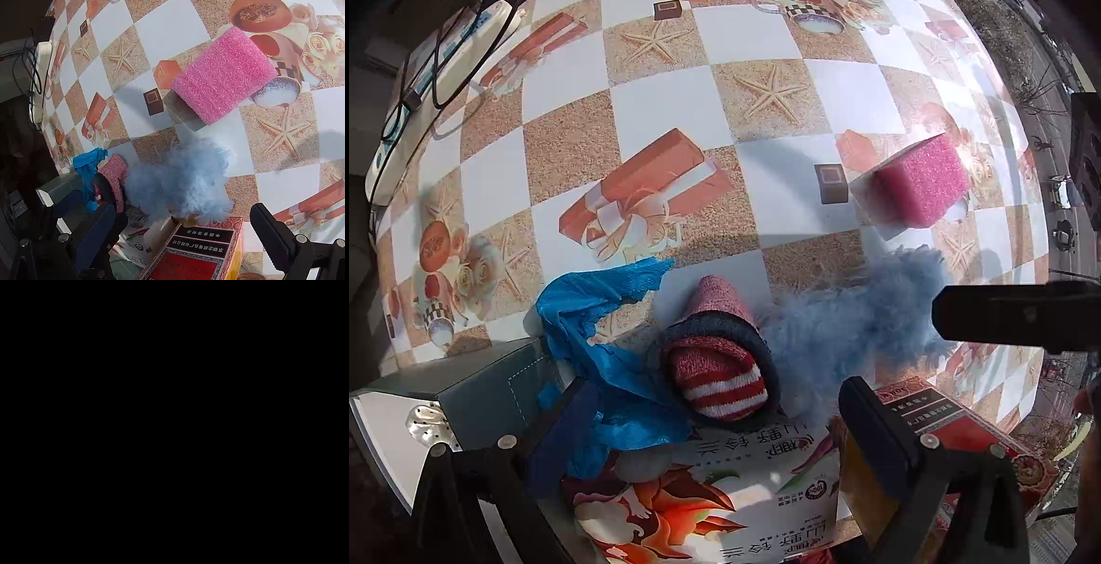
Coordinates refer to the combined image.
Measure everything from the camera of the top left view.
[request] Tell me the distance from the camera to the red carton at (188, 269).
[A] 16.4 cm
[B] 11.2 cm
[C] 5.3 cm
[D] 7.7 cm
[reply] [B]
[request] Tell me the distance from the camera to the spot at (193, 185).
[A] 26.9 cm
[B] 58.6 cm
[C] 12.4 cm
[reply] [C]
[request] Tell me the distance from the camera to the pink sponge at (222, 78).
[A] 10.5 cm
[B] 6.8 cm
[C] 16.1 cm
[reply] [A]
[request] Tell me the distance from the camera to the spot at (101, 97).
[A] 20.4 cm
[B] 6.7 cm
[C] 11.7 cm
[D] 35.7 cm
[reply] [A]
